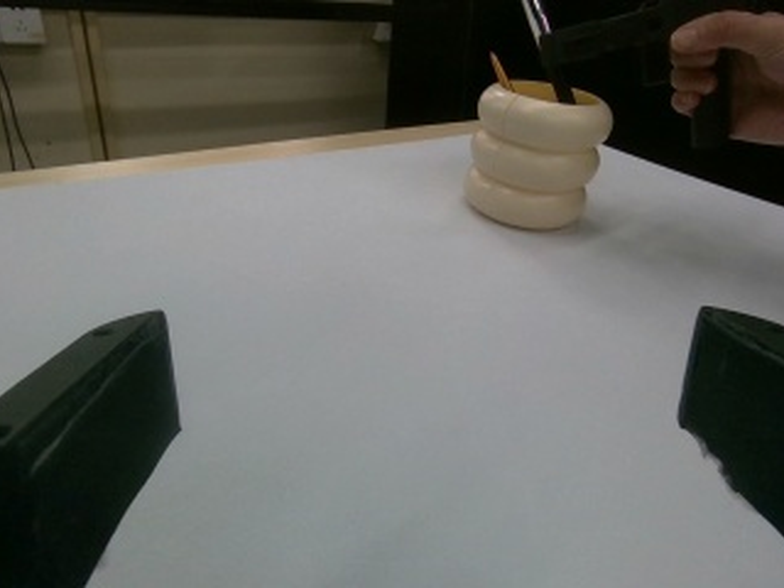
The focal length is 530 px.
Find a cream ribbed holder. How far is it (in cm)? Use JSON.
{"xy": [537, 138], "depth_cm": 38.2}
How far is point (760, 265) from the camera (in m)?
0.41
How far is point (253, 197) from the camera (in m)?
0.42
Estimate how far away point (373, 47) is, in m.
1.78
